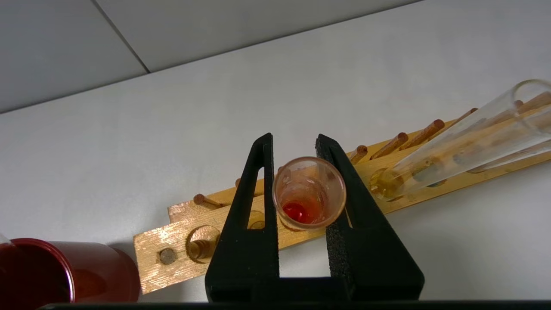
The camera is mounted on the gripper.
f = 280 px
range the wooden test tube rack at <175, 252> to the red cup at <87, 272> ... 6 centimeters
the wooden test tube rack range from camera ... 17 centimeters
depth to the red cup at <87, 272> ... 17 centimeters
